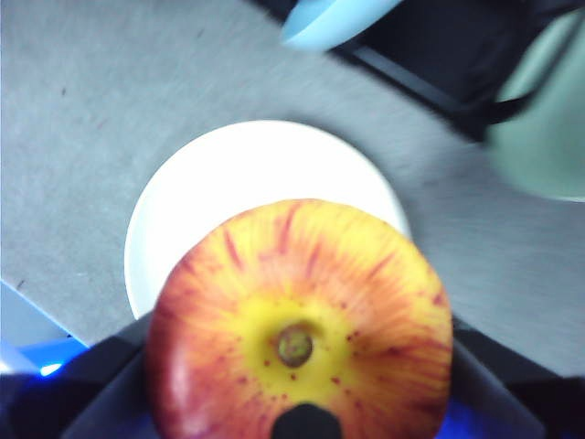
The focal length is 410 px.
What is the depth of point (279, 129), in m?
0.297
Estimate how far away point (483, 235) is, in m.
0.308
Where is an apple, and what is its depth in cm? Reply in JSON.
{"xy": [301, 325], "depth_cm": 8.7}
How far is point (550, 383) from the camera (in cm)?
7.7
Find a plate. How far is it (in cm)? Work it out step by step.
Position in the image: (256, 182)
Edge pixels: (126, 238), (373, 165)
Size in pixels = √((373 - 126)² + (238 - 165)²) = 258 px
True size ≈ 18.6 cm
Depth = focal length · true size / size in pixels = 410 · 18.6 / 258 = 29.6 cm
